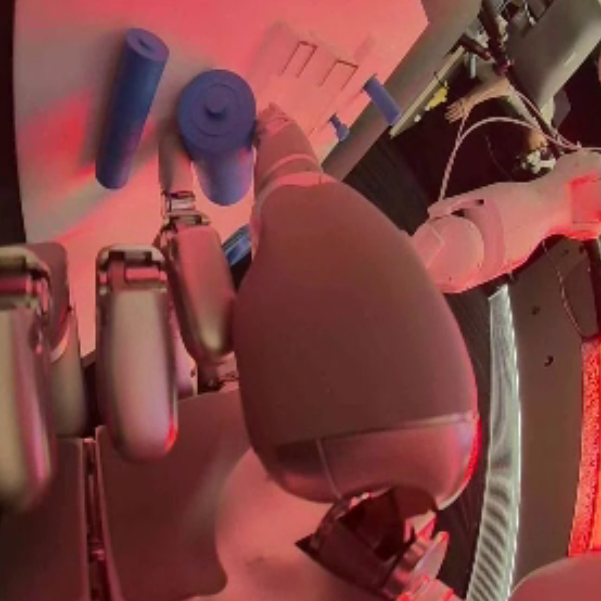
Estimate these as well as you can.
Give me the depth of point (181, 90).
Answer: Approximately 3.8 inches.
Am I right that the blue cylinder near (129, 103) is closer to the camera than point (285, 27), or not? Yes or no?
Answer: Yes.
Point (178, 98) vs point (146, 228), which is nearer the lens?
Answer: Point (178, 98).
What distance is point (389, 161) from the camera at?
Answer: Approximately 88.3 inches.
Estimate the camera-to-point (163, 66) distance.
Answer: Approximately 2.6 inches.
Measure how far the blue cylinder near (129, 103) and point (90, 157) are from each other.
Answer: Approximately 1.4 inches.
